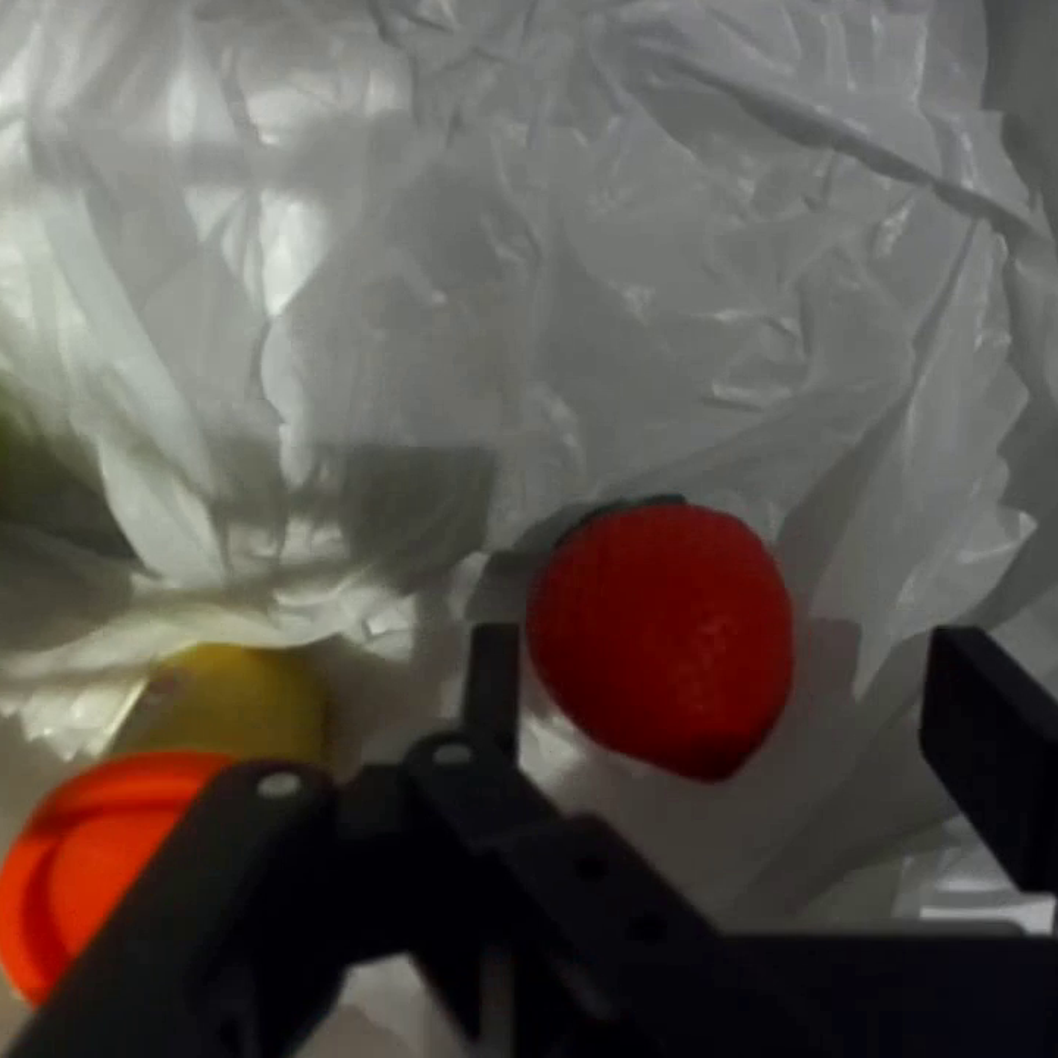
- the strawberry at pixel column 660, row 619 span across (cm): 4.4
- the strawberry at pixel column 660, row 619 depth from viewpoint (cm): 16.8
